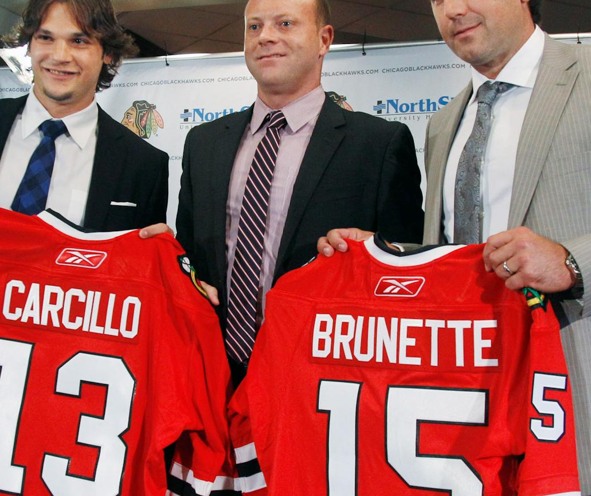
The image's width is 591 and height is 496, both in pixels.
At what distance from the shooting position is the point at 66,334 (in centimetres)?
189

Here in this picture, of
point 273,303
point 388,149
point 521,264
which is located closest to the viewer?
point 521,264

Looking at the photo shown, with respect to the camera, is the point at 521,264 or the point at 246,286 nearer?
the point at 521,264

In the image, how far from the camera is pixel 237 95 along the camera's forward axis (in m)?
4.62

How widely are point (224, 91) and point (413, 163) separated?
2607 mm

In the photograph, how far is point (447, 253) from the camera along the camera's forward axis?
5.72ft

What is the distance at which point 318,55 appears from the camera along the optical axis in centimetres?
226

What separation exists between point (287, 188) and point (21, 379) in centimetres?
84

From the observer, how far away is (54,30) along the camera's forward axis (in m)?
2.17

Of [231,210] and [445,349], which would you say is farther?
[231,210]

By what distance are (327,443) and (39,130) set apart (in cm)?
121

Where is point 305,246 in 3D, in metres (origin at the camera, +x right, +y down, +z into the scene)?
(0.03, -0.01, 2.09)

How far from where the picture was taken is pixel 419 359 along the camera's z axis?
171cm

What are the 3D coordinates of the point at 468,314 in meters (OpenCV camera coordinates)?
(0.37, 0.14, 1.69)

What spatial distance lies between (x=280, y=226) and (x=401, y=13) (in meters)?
3.73

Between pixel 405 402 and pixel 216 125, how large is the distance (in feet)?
3.58

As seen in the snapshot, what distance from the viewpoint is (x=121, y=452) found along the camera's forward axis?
1.79 metres

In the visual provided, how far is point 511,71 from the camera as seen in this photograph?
189 centimetres

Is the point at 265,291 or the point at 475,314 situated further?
the point at 265,291

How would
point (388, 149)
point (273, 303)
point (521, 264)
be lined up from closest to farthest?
point (521, 264) < point (273, 303) < point (388, 149)

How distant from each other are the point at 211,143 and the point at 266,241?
15.3 inches

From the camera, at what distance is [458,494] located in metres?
1.62

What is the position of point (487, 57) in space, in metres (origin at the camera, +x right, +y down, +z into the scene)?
(0.46, -0.46, 1.90)
